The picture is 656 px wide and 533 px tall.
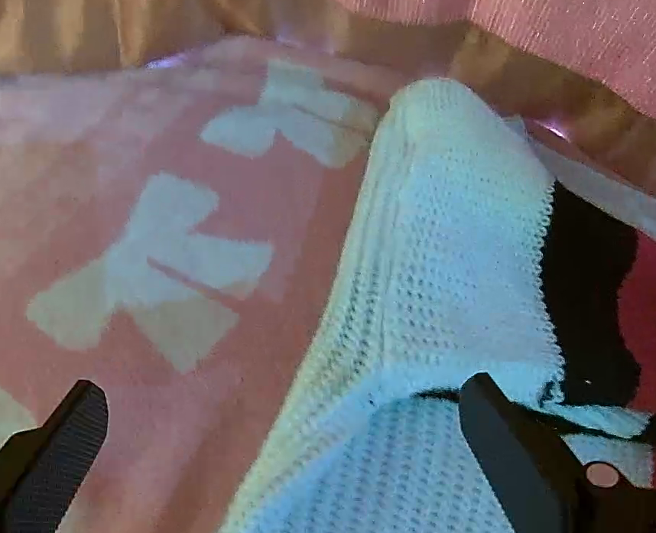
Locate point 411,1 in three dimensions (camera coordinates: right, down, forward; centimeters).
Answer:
(5.2, -15.1, 23.9)

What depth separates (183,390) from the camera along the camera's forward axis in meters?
0.177

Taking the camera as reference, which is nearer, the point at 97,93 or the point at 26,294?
the point at 26,294

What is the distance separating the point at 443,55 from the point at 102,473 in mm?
296

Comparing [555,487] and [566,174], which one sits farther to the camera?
[566,174]

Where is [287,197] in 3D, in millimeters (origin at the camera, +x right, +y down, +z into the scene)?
(-21, -36, 246)

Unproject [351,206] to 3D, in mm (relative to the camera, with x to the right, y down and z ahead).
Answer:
(12, -31, 249)

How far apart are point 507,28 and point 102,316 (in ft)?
0.875

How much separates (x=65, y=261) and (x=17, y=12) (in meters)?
0.195

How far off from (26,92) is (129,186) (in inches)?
5.26

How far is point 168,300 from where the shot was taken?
19.9 cm

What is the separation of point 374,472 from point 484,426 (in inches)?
2.79

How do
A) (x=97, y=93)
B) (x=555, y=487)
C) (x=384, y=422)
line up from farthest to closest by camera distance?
(x=97, y=93) > (x=384, y=422) > (x=555, y=487)

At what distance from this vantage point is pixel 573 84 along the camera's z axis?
0.845 feet

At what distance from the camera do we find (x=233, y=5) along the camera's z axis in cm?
25.7

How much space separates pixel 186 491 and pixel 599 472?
13.7 cm

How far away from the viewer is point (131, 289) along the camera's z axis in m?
0.199

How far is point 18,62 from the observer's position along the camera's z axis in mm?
266

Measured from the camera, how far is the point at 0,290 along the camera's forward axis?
0.603 ft

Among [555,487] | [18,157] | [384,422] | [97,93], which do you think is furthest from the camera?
[97,93]

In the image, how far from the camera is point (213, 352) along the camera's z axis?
189 mm

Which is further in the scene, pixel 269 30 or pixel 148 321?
pixel 269 30

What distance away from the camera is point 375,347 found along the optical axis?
157 millimetres
